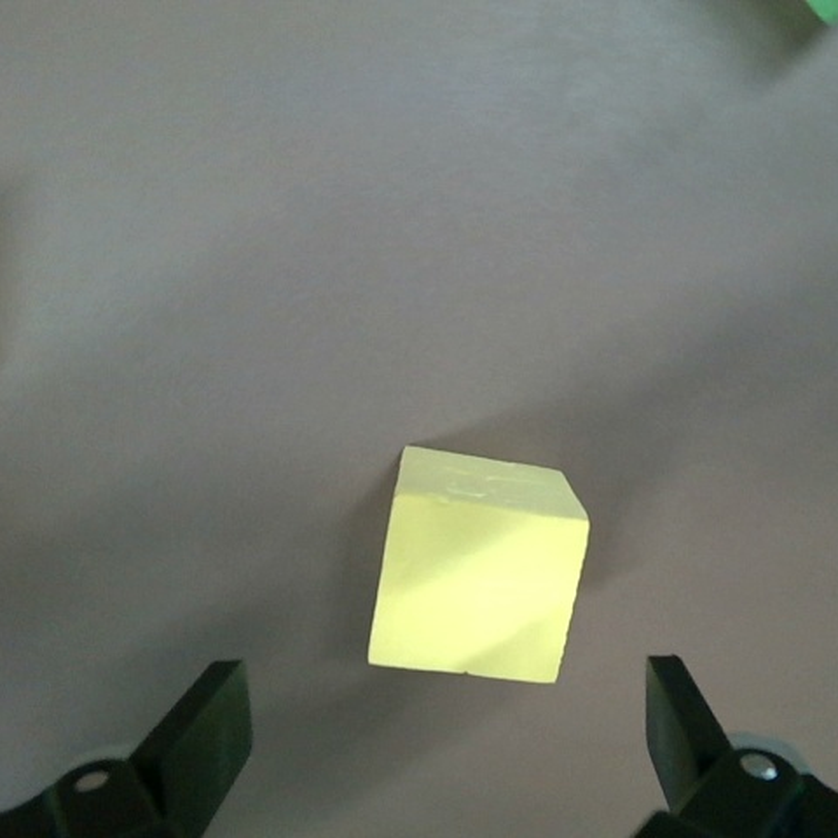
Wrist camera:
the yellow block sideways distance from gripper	0.4 inches to the right.
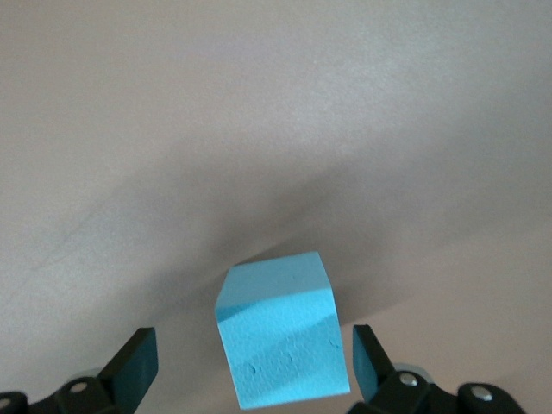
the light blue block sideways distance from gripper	0.4 inches to the right.
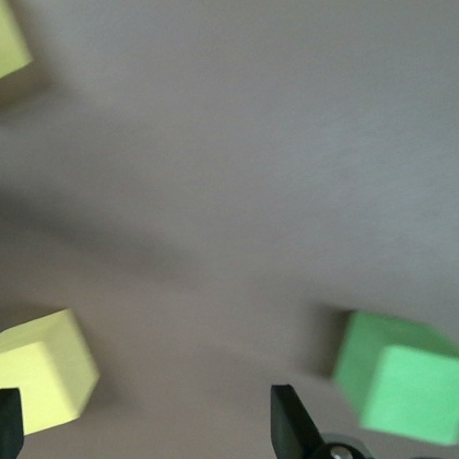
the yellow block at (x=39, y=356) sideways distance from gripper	3.0 inches to the left.
